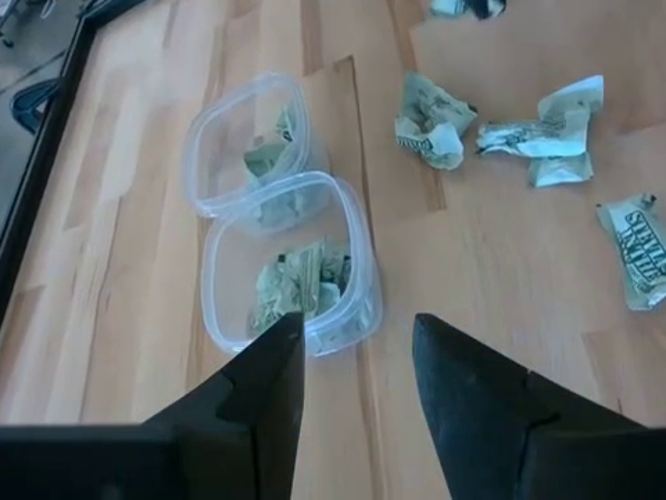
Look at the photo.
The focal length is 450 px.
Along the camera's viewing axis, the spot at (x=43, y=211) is 0.445 m out.
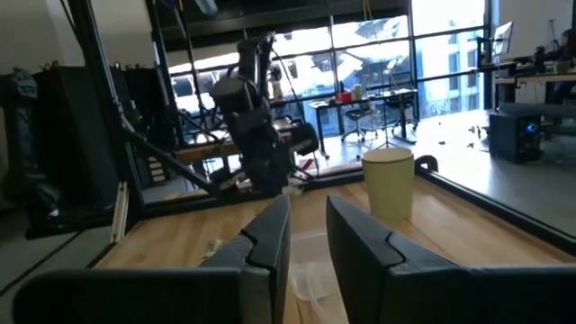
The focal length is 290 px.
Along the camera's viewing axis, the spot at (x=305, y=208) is 0.661 m out.
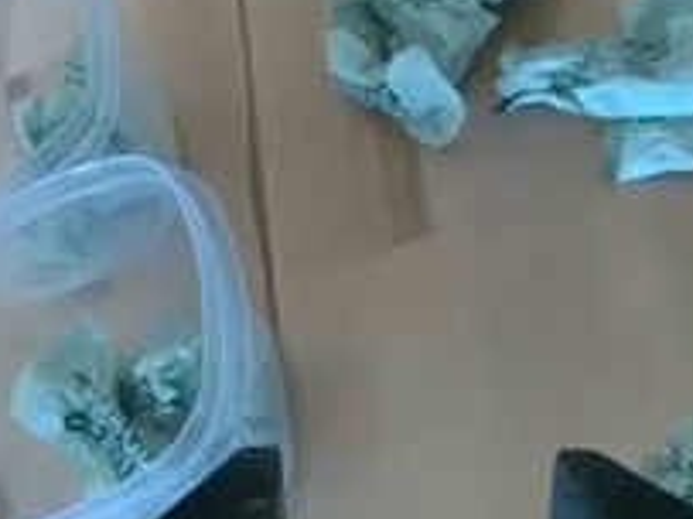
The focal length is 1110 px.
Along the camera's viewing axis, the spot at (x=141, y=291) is 0.296 m out.
